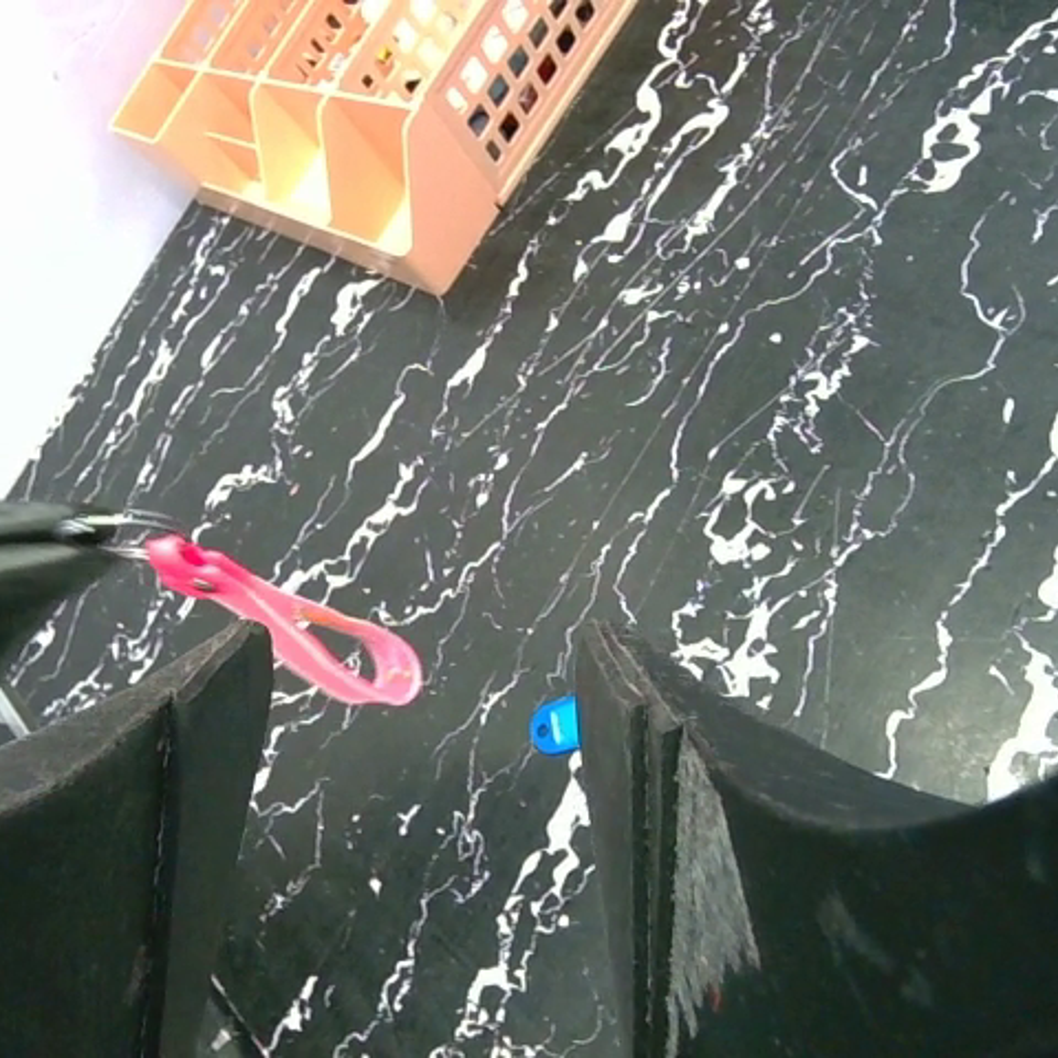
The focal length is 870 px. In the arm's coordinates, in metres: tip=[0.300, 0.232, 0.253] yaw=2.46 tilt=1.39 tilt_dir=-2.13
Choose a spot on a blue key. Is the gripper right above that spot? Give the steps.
Blue key: pixel (558, 721)
Going straight down, the gripper lands at: (772, 814)
Offset right in the image ≈ -0.085 m
Offset up in the image ≈ 0.048 m
Image right, in the arm's axes = (cos(yaw), sin(yaw)) = (cos(2.46), sin(2.46)) = (-0.777, 0.630)
Image up, in the arm's axes = (-sin(yaw), cos(yaw)) = (-0.630, -0.777)
Move = offset right · image right + offset up · image up = -0.085 · (-0.777, 0.630) + 0.048 · (-0.630, -0.777) = (0.036, -0.091) m
New position = tip + move = (0.300, 0.232) + (0.036, -0.091) = (0.336, 0.141) m
Distance to move = √(0.036² + (-0.091)²) = 0.098 m
Lined up (within 0.02 m)? 0.098 ≥ 0.02, so no
